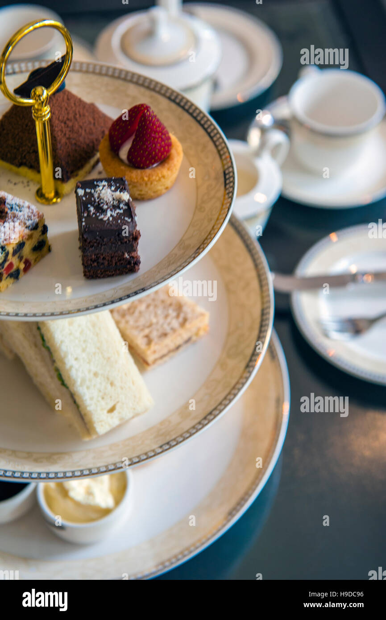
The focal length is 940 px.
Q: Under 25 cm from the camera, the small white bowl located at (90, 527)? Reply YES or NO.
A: NO
